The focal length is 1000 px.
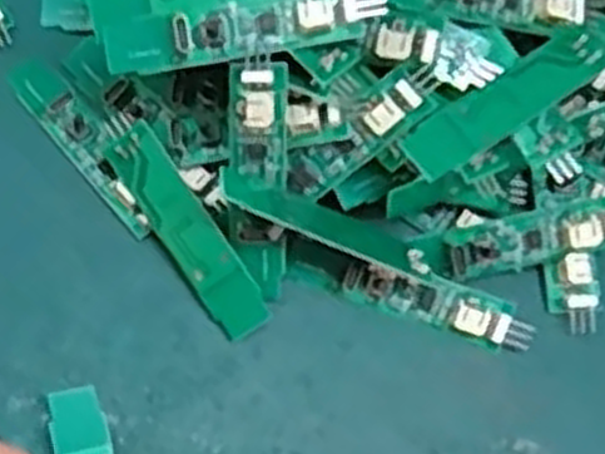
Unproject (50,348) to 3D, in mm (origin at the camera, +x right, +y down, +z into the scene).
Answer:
(-67, 33, 261)

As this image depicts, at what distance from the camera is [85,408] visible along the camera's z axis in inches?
9.71

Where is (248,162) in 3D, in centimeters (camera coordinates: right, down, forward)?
(-1.5, -1.7, 26.7)

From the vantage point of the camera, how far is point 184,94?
282mm

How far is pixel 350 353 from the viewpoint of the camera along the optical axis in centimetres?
28.0

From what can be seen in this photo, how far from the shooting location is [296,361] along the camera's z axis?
0.276 meters

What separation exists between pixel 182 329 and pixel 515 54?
4.38 inches

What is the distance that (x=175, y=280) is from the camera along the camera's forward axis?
27.4 centimetres

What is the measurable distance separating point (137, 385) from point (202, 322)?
0.025 metres

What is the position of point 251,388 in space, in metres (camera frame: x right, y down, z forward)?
(-0.014, 0.043, 0.271)

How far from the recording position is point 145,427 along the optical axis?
0.261 metres

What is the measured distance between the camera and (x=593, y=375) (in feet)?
0.962

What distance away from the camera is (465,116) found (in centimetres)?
26.8

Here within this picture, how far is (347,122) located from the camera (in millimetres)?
269
